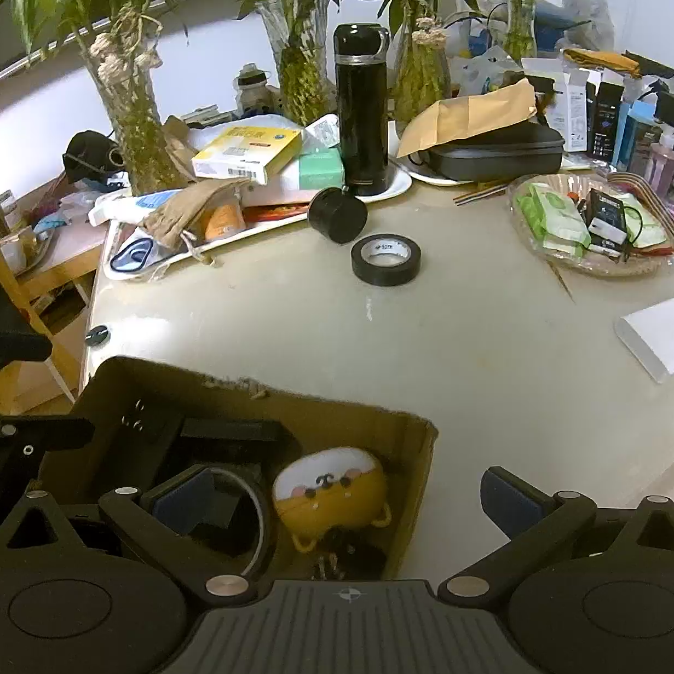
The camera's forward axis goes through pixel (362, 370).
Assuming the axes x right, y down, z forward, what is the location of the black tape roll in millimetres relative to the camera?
39, -120, 432
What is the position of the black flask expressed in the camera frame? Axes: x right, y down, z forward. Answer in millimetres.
14, -331, 423
